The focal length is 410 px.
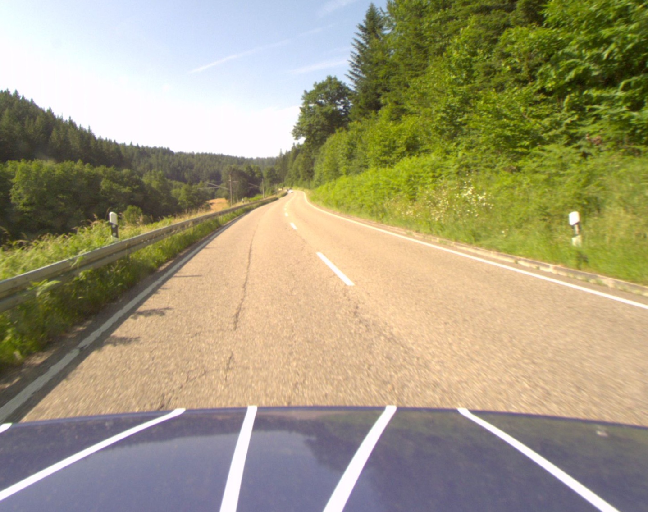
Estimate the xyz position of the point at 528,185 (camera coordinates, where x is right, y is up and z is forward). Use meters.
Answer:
(5.46, 2.00, 12.32)

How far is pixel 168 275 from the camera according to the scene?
8471 mm

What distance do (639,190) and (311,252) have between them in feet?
23.0

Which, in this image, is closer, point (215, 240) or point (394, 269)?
point (394, 269)

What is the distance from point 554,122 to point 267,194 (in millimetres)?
67726

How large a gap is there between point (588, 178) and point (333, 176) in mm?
42066

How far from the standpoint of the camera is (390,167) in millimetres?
26014

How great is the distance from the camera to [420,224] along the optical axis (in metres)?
16.8

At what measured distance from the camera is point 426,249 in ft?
41.0

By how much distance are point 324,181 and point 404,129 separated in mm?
36817

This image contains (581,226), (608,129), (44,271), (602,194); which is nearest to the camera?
(44,271)

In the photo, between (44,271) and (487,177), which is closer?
(44,271)

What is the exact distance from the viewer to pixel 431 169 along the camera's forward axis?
21441 millimetres

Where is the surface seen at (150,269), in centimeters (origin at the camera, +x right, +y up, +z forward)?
(-378, -32, 842)

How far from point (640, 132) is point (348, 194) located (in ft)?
70.9

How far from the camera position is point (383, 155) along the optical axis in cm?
2797

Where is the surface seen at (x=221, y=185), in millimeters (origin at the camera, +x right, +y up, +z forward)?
(-16850, 11114, 63270)

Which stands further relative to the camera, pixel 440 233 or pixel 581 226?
pixel 440 233

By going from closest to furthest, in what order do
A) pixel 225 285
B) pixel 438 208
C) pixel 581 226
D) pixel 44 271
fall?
pixel 44 271, pixel 225 285, pixel 581 226, pixel 438 208

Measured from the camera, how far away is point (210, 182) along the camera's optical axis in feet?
208

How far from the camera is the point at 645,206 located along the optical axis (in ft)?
26.9

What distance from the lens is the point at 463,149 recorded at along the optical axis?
774 inches

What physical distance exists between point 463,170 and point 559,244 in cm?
981
